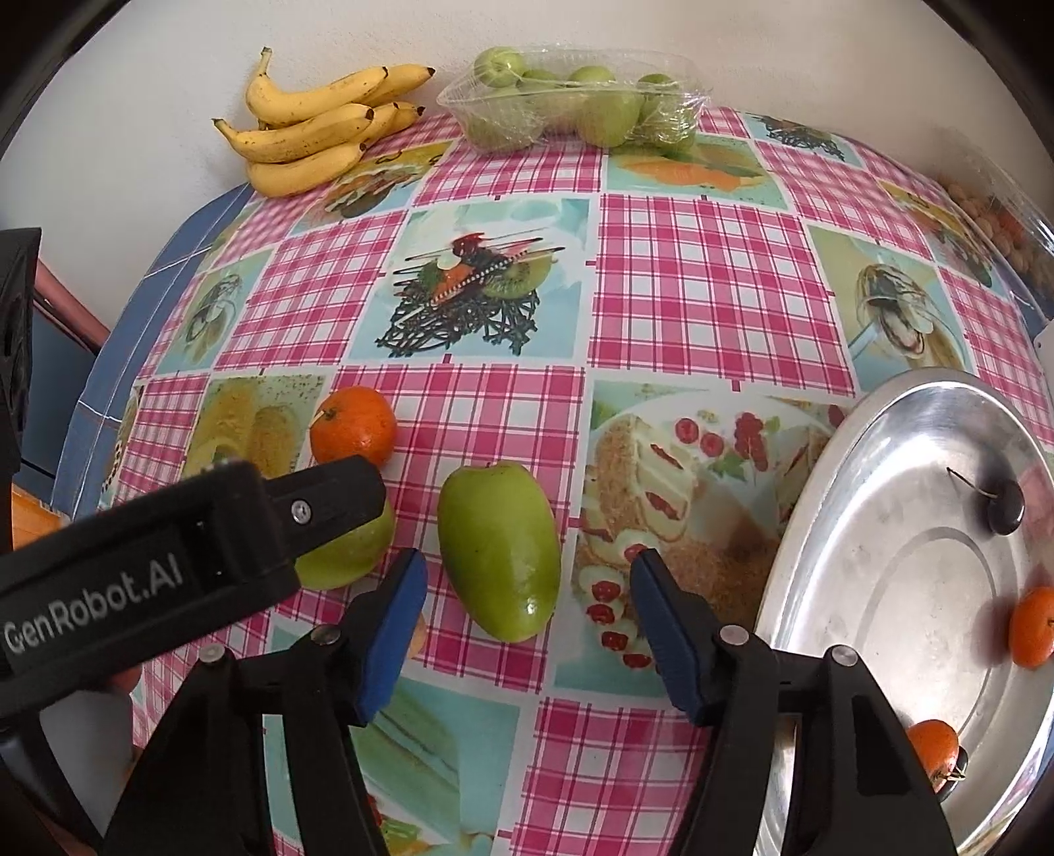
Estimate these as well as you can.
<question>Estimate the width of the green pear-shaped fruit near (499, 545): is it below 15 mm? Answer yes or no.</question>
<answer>No.</answer>
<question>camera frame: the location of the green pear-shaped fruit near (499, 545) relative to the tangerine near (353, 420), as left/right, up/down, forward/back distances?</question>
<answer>Right 57 mm, down 38 mm, back 30 mm.</answer>
